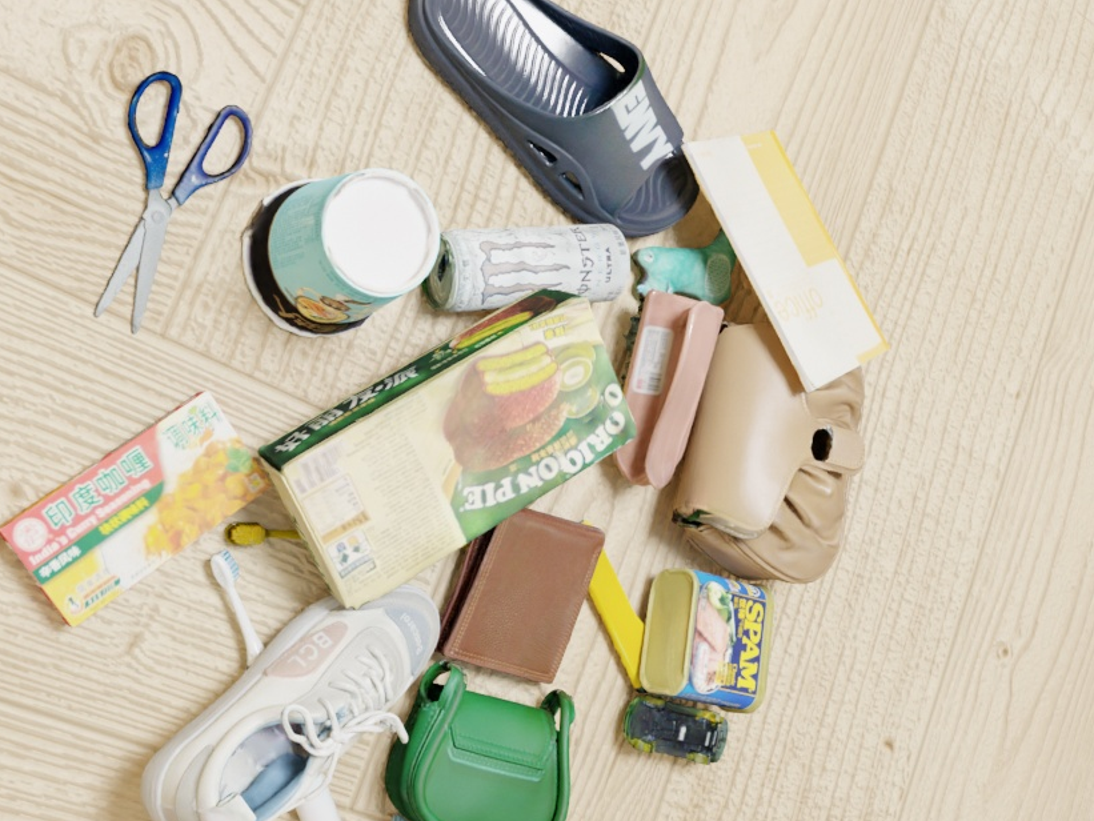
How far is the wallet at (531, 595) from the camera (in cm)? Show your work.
Edges: (544, 512), (491, 671)
Actual span parallel to the image plane ≈ 12.2 cm
Span in pixels = √((544 - 491)² + (671 - 512)²) = 168 px
Focal length ≈ 1220 px
Distance from the camera = focal length · actual span / span in pixels = 1220 · 12.2 / 168 = 88.6 cm
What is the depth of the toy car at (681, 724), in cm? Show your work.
Edges: (623, 717), (726, 742)
Actual span parallel to the image plane ≈ 8.3 cm
Span in pixels = √((726 - 623)² + (742 - 717)²) = 106 px
Distance from the camera = focal length · actual span / span in pixels = 1220 · 8.3 / 106 = 95.5 cm
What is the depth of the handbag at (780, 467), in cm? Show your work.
Edges: (772, 329), (706, 555)
Actual span parallel to the image plane ≈ 18.4 cm
Span in pixels = √((772 - 706)² + (555 - 329)²) = 235 px
Distance from the camera = focal length · actual span / span in pixels = 1220 · 18.4 / 235 = 95.5 cm
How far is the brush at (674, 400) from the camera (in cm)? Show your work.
Edges: (687, 297), (635, 485)
Actual span parallel to the image plane ≈ 14.6 cm
Span in pixels = √((687 - 635)² + (485 - 297)²) = 195 px
Distance from the camera = focal length · actual span / span in pixels = 1220 · 14.6 / 195 = 91.3 cm
